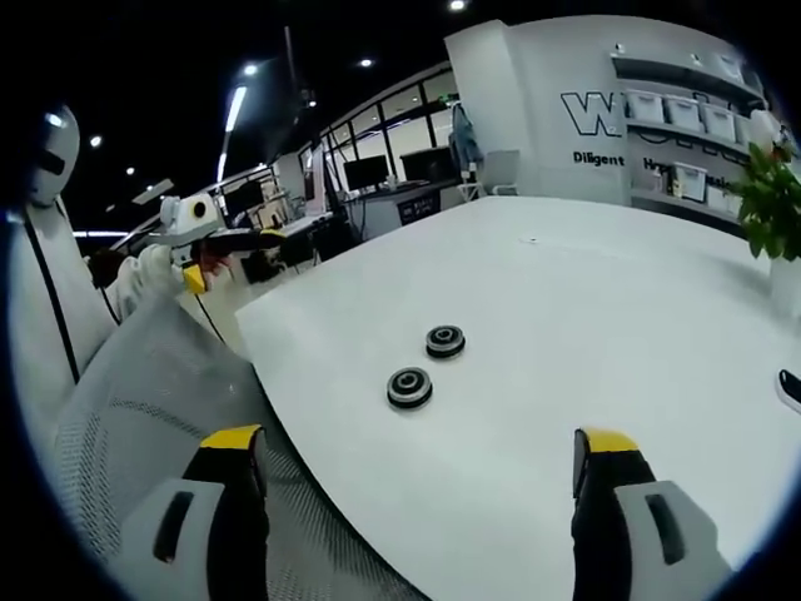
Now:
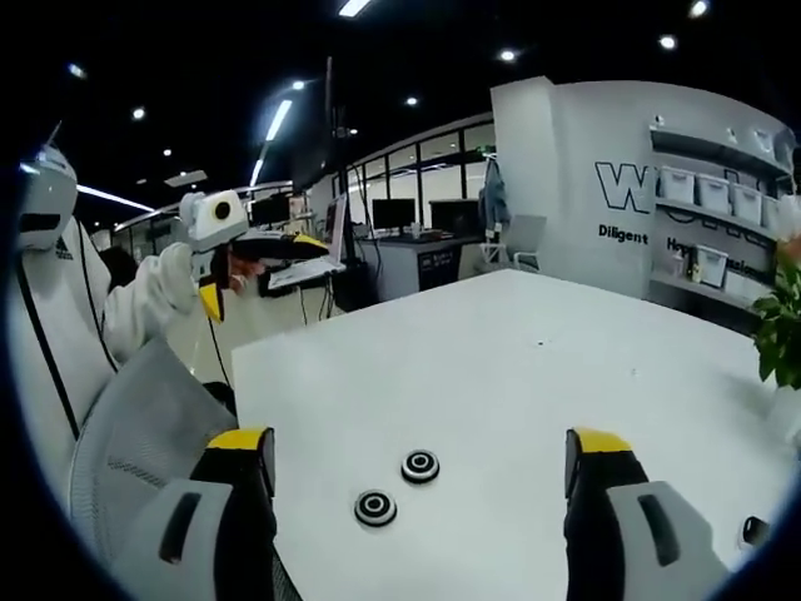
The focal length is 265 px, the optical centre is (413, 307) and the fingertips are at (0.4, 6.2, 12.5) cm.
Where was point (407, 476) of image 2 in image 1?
[433, 352]
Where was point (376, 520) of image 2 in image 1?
[411, 398]
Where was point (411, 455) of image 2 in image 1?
[433, 331]
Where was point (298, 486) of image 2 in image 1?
[322, 391]
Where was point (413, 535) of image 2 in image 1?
[449, 417]
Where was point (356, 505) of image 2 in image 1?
[388, 387]
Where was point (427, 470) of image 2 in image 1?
[452, 341]
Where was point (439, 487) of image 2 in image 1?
[467, 361]
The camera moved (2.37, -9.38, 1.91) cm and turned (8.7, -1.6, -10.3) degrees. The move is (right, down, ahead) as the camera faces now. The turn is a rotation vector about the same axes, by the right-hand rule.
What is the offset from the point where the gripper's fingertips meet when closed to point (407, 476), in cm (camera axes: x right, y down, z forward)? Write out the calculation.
Match in image 1: (433, 352)
Lens distortion: too large to triangulate
Depth by eye ≈ 25.3 cm
Right of the camera ≈ -0.7 cm
Down from the camera ≈ 18.8 cm
Offset = (right, down, depth) − fingertips = (-0.7, 18.8, 25.3) − (0.4, 6.2, 12.5) = (-1.1, 12.6, 12.8) cm
Between the fingers? no
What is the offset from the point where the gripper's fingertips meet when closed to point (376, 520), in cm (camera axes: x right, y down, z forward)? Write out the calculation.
Match in image 1: (411, 398)
Lens distortion: too large to triangulate
Depth by eye ≈ 19.5 cm
Right of the camera ≈ -3.6 cm
Down from the camera ≈ 20.8 cm
Offset = (right, down, depth) − fingertips = (-3.6, 20.8, 19.5) − (0.4, 6.2, 12.5) = (-4.0, 14.6, 7.0) cm
Between the fingers? no
